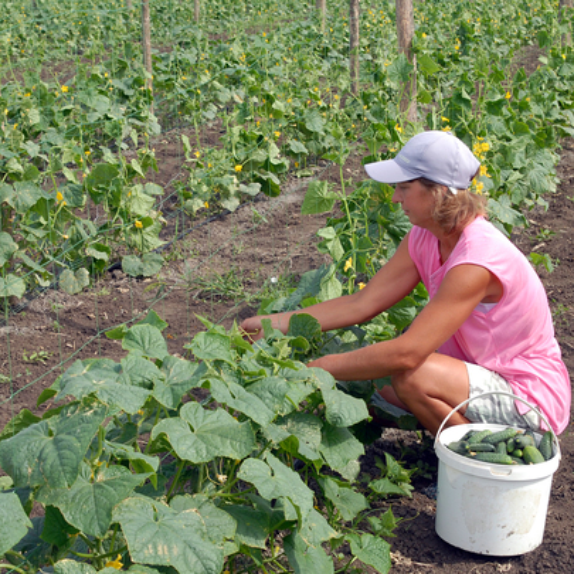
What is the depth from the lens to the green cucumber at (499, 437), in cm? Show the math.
Edges: (482, 443), (521, 429)
Real size across the view ≈ 13.3 cm
Size in the image = √((521 − 482)² + (443 − 429)²) = 41 px
Focal length ≈ 880 px
Depth = focal length × real size / size in the image = 880 × 13.3 / 41 = 285.5 cm
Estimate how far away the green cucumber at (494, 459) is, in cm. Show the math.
Edges: (472, 456), (514, 461)
Real size across the view ≈ 12.8 cm
Size in the image = √((514 − 472)² + (461 − 456)²) = 42 px
Depth = focal length × real size / size in the image = 880 × 12.8 / 42 = 268.2 cm
